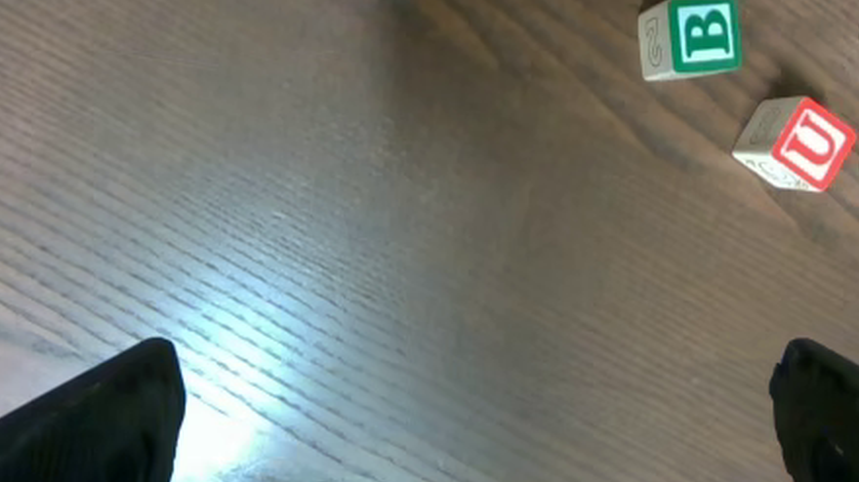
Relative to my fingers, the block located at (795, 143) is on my right.
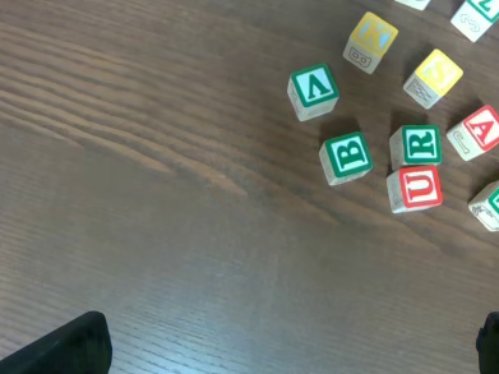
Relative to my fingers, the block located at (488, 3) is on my right.
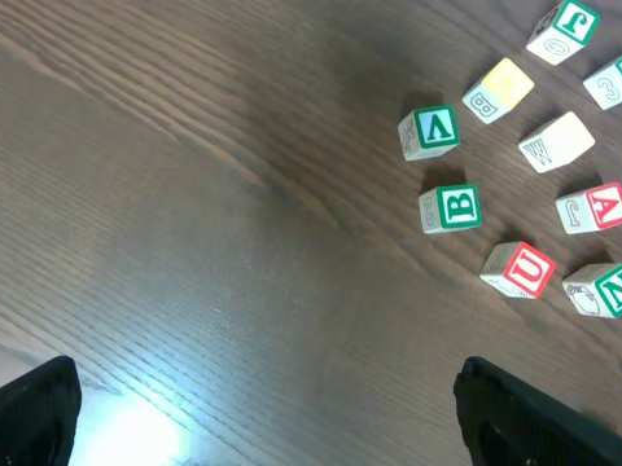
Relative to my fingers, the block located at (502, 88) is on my right.
